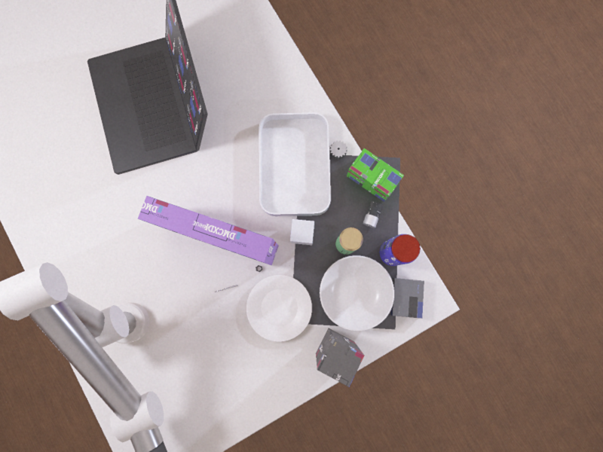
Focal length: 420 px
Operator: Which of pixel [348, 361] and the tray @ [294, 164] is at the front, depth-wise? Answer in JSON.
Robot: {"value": "pixel [348, 361]"}
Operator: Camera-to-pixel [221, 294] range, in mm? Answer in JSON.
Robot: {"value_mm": 1065}
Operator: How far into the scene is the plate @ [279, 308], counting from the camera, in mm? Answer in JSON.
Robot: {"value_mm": 1053}
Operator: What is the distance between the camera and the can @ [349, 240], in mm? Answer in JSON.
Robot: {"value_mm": 942}
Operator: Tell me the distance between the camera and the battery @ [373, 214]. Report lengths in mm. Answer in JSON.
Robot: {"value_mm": 1051}
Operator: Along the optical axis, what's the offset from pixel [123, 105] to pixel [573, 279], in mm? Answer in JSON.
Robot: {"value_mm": 554}
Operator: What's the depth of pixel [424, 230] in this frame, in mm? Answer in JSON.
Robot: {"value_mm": 1710}
